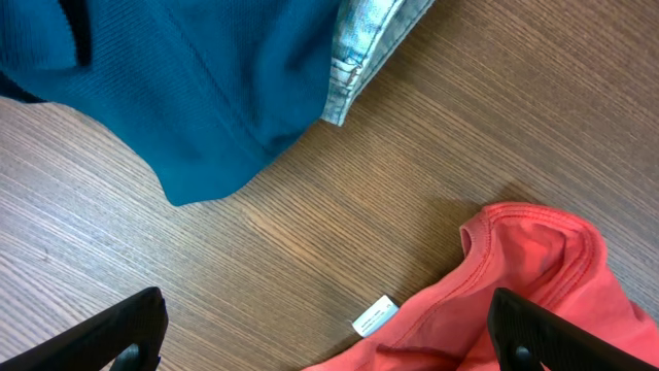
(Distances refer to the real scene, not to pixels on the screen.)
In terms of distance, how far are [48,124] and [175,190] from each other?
110 millimetres

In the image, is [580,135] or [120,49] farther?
[580,135]

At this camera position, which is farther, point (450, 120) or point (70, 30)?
point (450, 120)

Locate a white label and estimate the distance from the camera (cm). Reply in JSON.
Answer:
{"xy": [373, 316], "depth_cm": 23.7}

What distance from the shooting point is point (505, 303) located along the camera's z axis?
0.087 metres

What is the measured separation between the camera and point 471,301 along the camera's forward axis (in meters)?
0.225

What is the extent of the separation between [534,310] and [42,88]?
0.597ft

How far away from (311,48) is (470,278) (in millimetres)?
172

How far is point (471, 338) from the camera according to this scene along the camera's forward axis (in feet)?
0.763

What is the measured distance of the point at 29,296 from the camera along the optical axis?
23.8 centimetres

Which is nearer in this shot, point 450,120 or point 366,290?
point 450,120

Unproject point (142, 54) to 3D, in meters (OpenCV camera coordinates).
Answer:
(-0.071, -0.050, 0.125)

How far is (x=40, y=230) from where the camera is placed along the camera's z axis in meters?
0.229

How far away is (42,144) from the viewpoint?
0.218 metres

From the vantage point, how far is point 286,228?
0.744 ft

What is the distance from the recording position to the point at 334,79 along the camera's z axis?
152 mm

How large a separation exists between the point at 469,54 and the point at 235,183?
0.528 feet

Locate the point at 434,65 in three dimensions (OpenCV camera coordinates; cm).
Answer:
(6.5, -7.5, 20.8)
